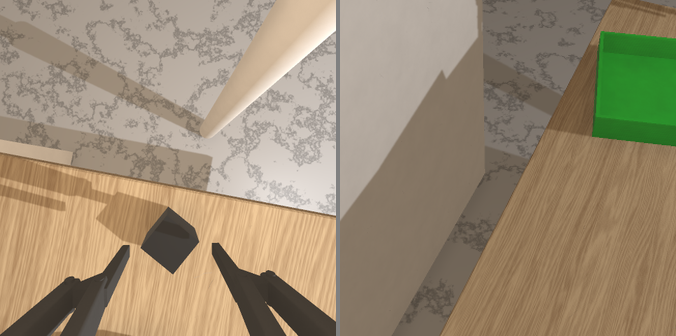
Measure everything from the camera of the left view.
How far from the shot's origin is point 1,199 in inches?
7.76

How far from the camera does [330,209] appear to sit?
36.71 inches

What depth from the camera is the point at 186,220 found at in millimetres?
188

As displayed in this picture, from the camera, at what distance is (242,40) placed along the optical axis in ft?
3.15

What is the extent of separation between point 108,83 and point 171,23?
489mm

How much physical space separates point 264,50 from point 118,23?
103.7 cm

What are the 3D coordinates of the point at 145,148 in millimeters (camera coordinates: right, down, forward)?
(-123, -106, 978)

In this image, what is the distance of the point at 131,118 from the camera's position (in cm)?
98.3

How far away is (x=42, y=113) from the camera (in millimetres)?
1003

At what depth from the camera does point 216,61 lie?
966mm

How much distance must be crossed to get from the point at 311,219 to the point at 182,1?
49.88 inches

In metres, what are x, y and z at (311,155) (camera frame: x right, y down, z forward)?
(0.794, -0.071, 0.940)

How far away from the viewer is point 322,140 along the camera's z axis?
93.8 centimetres

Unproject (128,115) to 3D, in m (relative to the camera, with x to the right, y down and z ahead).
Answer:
(-0.213, -0.293, 0.983)

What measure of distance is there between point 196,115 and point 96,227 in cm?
88.6

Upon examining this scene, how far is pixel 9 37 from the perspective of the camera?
3.332ft
